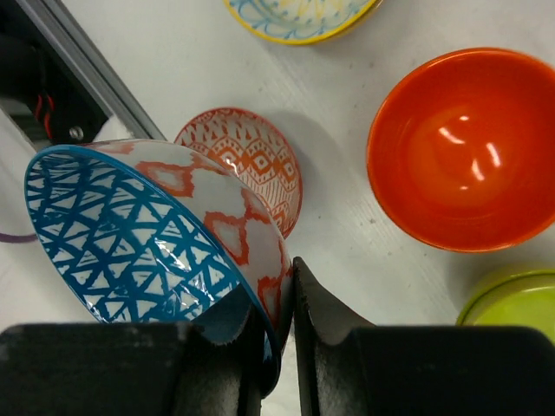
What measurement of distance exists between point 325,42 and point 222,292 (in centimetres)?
20.0

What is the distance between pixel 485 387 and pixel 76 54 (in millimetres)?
414

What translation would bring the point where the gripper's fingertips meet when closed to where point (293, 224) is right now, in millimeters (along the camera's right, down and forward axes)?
(8, -9, 114)

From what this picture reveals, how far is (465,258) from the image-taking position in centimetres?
26.6

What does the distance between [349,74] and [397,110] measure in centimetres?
7.1

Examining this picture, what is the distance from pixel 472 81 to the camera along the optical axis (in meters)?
0.20

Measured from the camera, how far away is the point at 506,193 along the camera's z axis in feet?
0.68

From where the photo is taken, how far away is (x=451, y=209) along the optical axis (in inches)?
8.54

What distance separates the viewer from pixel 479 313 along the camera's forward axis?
8.33 inches

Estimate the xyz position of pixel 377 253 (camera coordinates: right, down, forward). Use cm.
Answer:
(7.9, 3.4, 28.9)

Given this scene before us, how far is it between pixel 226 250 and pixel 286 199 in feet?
0.64

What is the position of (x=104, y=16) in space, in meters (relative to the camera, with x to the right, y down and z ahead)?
(-0.168, -0.183, 0.314)

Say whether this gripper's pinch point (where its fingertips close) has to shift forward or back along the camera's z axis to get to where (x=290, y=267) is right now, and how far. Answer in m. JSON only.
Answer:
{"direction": "back", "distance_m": 0.027}

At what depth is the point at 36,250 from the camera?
1.456 feet

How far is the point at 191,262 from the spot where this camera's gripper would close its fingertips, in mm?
49

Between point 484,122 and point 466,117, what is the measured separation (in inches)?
0.42

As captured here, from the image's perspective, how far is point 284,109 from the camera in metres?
0.28

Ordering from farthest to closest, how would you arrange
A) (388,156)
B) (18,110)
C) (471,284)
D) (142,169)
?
(18,110) > (471,284) > (388,156) > (142,169)

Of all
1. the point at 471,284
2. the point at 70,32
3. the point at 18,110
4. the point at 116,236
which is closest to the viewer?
the point at 116,236

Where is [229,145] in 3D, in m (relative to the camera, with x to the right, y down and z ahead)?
(-0.047, -0.058, 0.290)

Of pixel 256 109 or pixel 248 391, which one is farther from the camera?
pixel 256 109

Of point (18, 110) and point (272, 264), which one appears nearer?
point (272, 264)

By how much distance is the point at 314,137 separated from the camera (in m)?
0.28

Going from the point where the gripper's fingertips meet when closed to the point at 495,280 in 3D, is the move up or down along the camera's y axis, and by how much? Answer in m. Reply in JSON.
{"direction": "down", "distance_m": 0.025}

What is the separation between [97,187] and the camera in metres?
0.14

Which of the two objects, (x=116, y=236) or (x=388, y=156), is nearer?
(x=116, y=236)

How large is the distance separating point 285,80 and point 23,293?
0.48 meters
